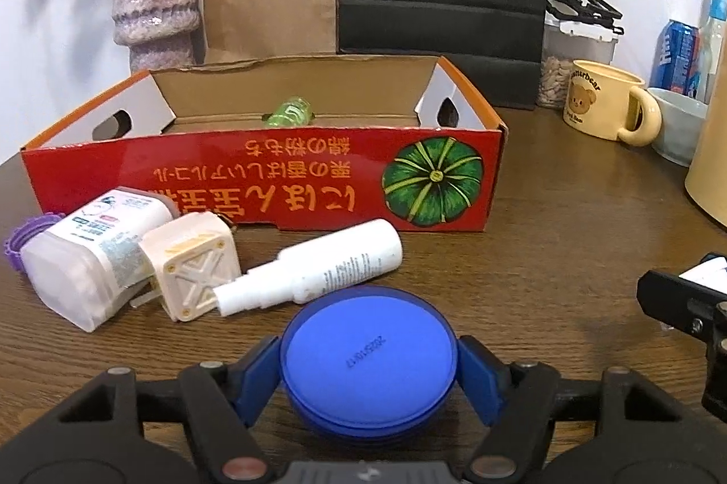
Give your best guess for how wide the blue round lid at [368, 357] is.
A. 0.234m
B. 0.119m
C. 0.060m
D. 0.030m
C
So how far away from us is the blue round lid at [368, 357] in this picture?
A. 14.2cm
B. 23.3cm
A
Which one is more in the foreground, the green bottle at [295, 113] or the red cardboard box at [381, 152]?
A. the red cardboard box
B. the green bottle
A
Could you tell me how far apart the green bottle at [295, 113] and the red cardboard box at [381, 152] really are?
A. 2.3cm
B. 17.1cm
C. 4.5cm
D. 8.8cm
B
